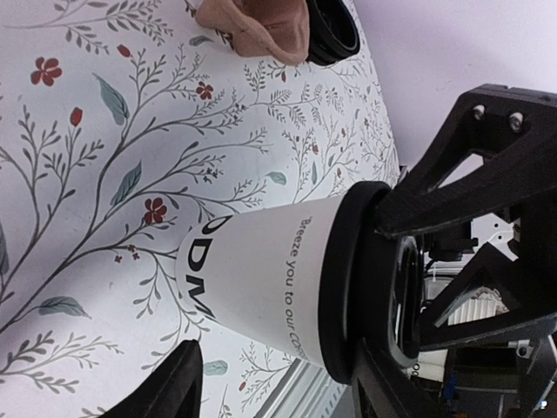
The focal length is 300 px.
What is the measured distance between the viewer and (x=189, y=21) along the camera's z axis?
6.86 inches

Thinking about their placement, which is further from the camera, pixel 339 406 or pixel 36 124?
pixel 339 406

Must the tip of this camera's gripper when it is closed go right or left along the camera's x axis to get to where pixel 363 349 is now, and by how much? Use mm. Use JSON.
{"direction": "right", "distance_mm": 27}

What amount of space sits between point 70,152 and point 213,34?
13.7 centimetres

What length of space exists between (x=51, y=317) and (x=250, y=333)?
94 millimetres

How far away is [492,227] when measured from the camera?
0.34m

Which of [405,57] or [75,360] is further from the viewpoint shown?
[405,57]

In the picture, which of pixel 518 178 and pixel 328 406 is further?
pixel 328 406

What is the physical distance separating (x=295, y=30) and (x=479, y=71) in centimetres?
46.6

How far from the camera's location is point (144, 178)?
15.0 centimetres

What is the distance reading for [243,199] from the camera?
211 millimetres

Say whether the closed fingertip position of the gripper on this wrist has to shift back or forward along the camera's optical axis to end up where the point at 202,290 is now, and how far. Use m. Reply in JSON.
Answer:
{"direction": "forward", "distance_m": 0.047}

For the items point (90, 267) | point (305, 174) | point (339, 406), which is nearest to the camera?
point (90, 267)

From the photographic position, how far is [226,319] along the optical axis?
0.435ft

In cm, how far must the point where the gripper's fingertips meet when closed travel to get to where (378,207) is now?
6.2

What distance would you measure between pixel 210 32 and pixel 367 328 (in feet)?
0.69

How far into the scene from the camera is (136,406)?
2.10 inches

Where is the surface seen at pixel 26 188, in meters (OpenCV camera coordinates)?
(-0.111, -0.007, 0.099)

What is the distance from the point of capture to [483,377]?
258.6 cm

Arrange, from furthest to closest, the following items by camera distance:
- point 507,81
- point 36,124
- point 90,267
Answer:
point 507,81 > point 90,267 > point 36,124

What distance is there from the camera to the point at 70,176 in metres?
0.12

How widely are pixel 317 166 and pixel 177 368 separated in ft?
0.82

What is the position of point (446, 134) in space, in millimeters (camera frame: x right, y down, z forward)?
(69, -28, 105)

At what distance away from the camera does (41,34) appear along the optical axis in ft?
0.32

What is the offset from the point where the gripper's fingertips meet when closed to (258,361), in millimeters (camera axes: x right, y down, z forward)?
(-15, 72, 119)

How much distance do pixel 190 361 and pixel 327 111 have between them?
303 millimetres

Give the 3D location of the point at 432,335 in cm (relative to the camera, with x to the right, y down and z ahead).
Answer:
(7.7, 6.4, 12.2)
